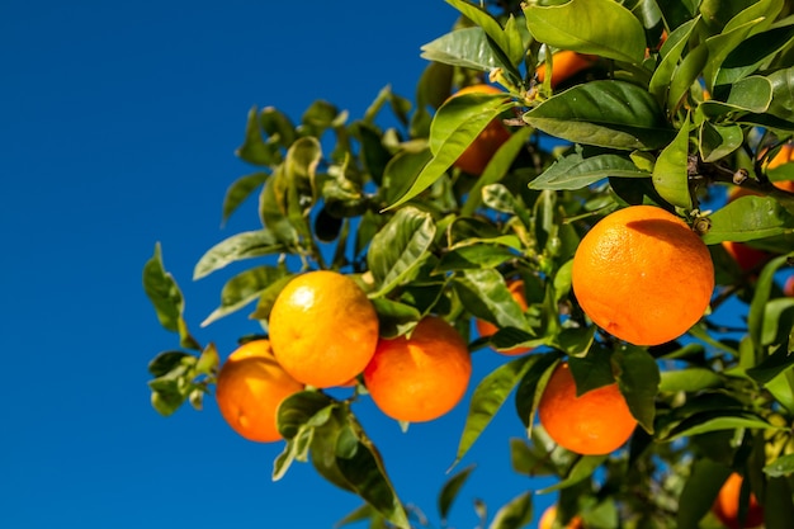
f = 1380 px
If I'm looking through this camera, how far away is the orange fruit cluster near <340, 357>? No need to be exact.
Answer: 88 centimeters
Given 100 centimeters, is the green leaf near <604, 117> nearer the camera than that?
Answer: yes
Is the surface at <533, 400> further away from the camera than the orange near <643, 275>?
Answer: yes
how far is it the orange fruit cluster near <340, 357> to the green leaf near <604, 117>
No need to be exact.
Answer: 25 centimeters
